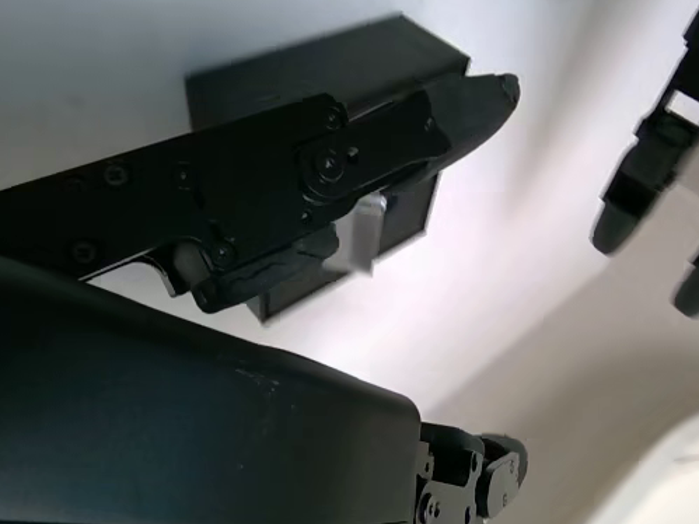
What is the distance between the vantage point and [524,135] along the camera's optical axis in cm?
36.0

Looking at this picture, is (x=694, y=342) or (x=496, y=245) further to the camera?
(x=694, y=342)

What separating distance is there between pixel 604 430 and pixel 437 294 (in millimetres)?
543

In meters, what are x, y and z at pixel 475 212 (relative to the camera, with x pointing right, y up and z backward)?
(0.091, 0.036, -0.393)

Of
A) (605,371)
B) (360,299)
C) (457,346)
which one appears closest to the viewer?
(360,299)

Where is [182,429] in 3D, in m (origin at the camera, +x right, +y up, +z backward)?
(-0.019, -0.019, -0.063)

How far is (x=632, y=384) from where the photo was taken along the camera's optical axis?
2.847ft

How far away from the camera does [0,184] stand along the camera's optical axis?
0.16 meters

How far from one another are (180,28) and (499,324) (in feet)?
1.99

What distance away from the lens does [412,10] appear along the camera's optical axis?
21.1 cm

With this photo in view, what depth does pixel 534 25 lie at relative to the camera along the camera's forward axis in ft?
0.90

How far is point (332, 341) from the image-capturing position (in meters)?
0.38

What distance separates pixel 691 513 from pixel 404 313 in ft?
2.46

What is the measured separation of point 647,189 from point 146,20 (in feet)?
0.74

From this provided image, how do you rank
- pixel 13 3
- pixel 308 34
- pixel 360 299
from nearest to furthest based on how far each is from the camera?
pixel 13 3 < pixel 308 34 < pixel 360 299

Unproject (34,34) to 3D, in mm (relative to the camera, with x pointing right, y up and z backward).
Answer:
(-76, 55, -136)

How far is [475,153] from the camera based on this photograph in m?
0.33

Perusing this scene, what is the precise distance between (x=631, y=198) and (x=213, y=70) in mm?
207

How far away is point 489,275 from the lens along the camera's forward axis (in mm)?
520

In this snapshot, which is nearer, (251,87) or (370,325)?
(251,87)

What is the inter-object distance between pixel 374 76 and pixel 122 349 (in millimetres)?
137

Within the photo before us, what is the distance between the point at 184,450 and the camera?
0.207ft
